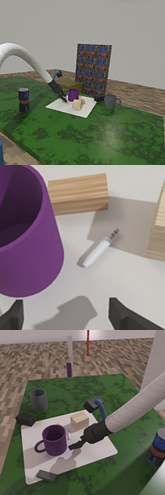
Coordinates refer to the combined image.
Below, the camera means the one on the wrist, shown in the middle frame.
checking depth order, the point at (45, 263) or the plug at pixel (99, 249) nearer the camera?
the point at (45, 263)

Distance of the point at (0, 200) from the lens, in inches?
8.2 in

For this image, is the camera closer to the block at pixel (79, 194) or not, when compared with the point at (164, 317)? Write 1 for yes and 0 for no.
0

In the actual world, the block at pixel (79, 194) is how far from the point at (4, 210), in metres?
0.070 m

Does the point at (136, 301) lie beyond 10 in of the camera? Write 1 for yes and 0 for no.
0

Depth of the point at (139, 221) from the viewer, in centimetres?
23.6 cm

